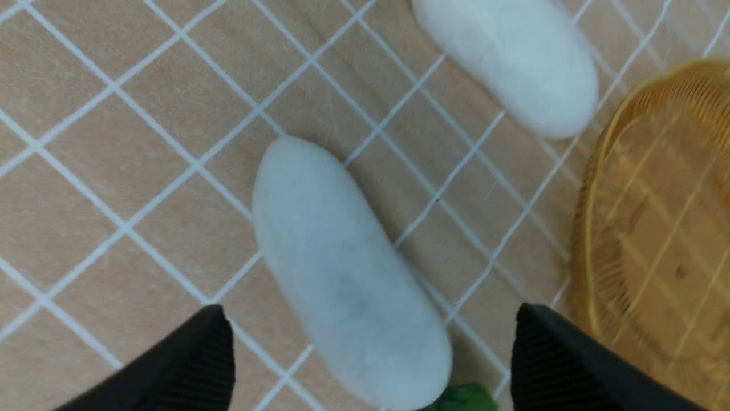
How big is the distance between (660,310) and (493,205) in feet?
0.422

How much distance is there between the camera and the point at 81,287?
8.07 inches

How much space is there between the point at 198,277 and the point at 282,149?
0.216 feet

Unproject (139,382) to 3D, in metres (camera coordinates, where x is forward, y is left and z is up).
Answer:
(0.081, 0.036, -0.027)

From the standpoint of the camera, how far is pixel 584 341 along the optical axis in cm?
9.6

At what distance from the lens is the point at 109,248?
0.690 ft

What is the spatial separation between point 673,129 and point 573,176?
8.7cm

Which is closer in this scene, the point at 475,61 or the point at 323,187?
the point at 323,187

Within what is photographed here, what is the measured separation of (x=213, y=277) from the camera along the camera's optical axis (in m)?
0.224

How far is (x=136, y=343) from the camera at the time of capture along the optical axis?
0.686ft

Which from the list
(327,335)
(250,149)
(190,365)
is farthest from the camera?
(250,149)

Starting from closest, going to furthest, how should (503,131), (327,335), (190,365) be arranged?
(190,365) < (327,335) < (503,131)

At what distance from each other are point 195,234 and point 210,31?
0.310 feet

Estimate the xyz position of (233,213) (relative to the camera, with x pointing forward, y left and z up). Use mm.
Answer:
(231, 60, -1)

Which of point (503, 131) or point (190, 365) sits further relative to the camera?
point (503, 131)

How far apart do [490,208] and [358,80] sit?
98 millimetres

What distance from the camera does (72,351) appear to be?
0.201m

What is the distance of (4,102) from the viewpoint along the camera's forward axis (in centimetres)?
20.4

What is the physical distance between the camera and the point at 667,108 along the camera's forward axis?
331mm

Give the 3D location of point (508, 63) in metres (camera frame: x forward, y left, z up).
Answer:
(0.252, -0.069, 0.073)

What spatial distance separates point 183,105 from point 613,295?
0.826ft

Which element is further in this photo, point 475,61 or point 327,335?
point 475,61

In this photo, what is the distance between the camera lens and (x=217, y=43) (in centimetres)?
24.0
